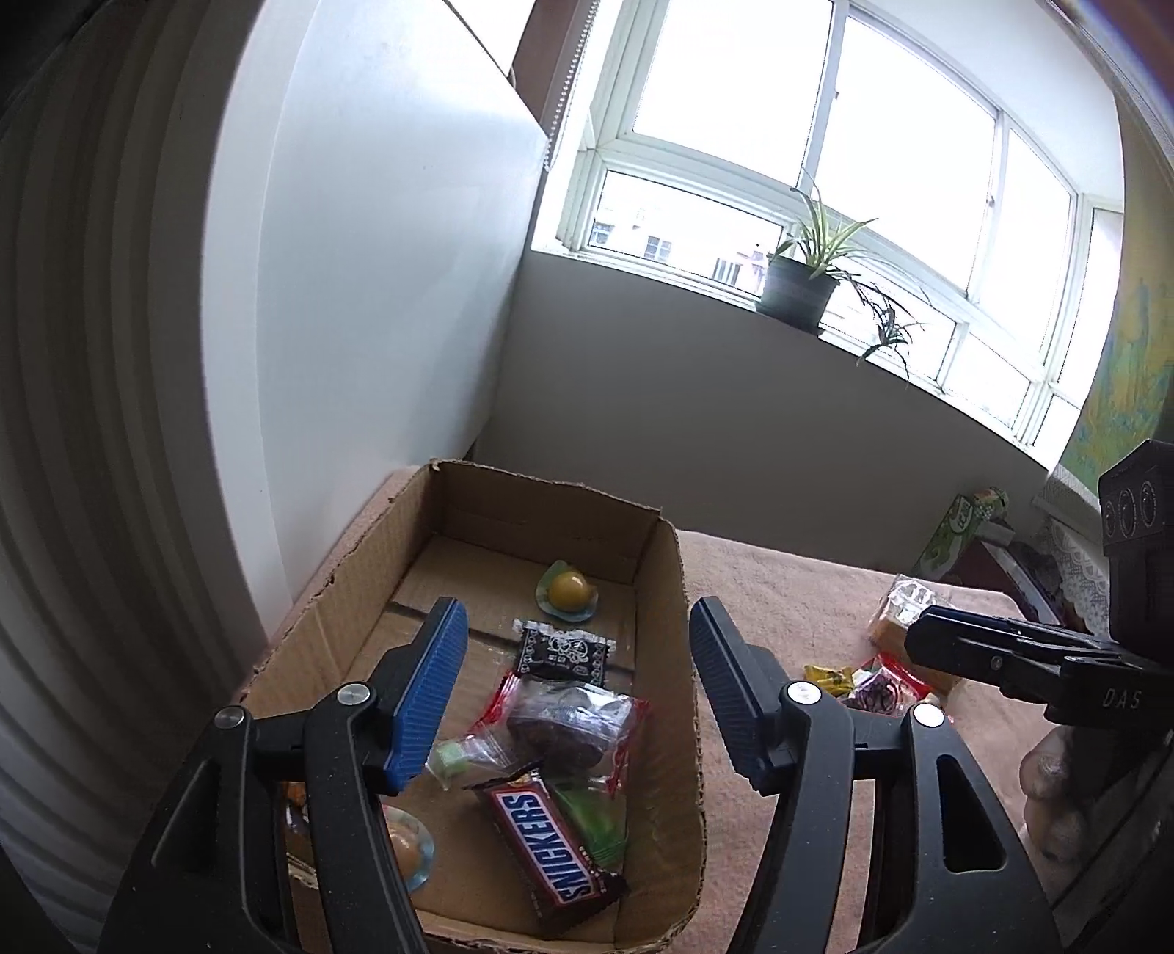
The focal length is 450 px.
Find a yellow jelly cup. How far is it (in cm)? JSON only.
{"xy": [569, 591], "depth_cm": 27.3}
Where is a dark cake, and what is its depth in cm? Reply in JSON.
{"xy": [566, 723], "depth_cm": 17.7}
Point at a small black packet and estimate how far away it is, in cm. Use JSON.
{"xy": [562, 650], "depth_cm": 24.0}
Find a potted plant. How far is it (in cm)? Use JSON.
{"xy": [800, 279], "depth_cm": 67.3}
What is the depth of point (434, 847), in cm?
13.6
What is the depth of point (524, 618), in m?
0.27
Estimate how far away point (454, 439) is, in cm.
59.8
